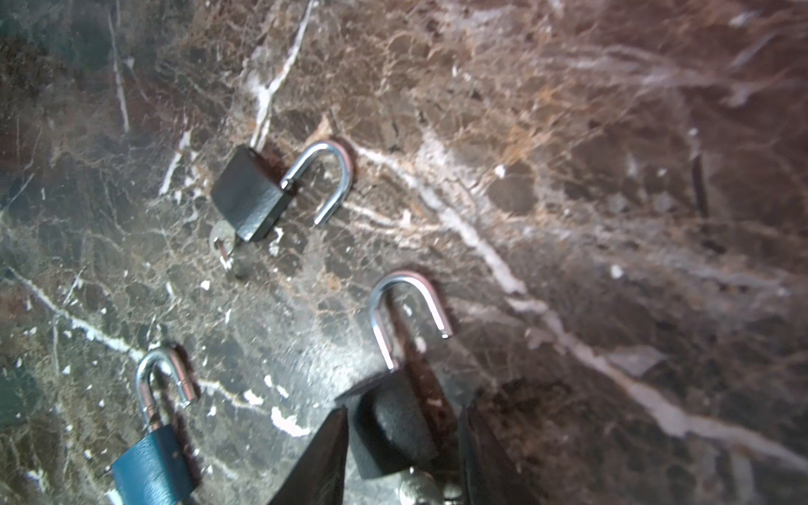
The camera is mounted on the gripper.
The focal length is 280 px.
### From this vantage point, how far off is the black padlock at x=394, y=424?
9.6 centimeters

